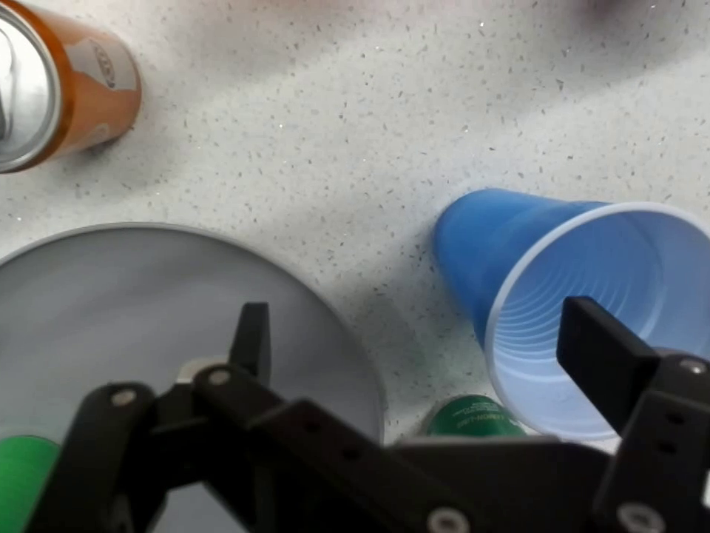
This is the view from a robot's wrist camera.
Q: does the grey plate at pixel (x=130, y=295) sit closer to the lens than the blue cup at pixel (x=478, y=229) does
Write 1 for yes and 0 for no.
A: 0
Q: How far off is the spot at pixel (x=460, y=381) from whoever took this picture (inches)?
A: That's 13.1 in.
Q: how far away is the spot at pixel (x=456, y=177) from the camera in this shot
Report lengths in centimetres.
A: 29.5 cm.
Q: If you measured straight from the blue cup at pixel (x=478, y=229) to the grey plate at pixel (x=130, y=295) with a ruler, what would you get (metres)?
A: About 0.183 m, straight-line.
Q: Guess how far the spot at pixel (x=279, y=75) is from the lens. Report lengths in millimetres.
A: Around 266 mm.
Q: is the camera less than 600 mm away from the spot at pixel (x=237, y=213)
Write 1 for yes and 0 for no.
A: 1
